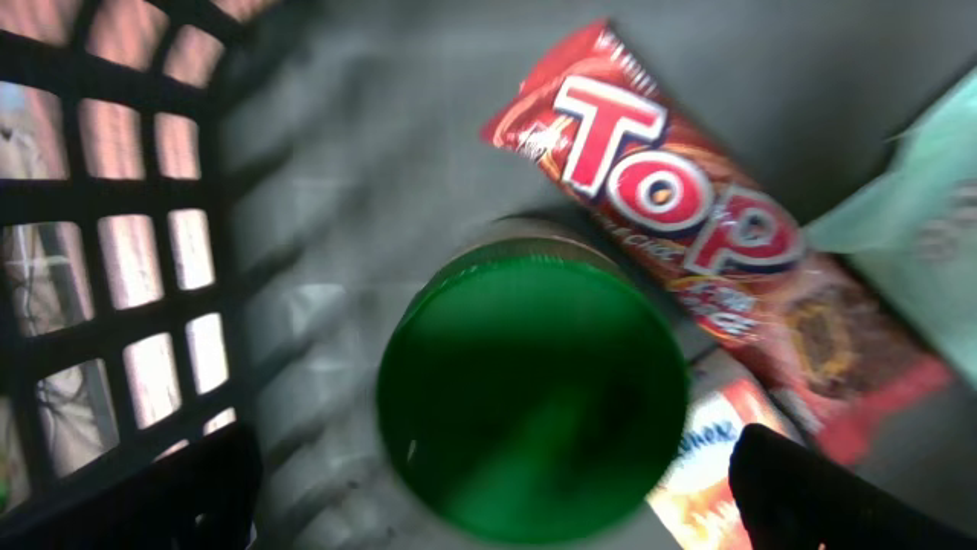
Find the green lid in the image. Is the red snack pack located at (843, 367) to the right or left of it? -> right
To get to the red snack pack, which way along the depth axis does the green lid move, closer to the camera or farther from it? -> farther
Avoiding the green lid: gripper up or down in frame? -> down
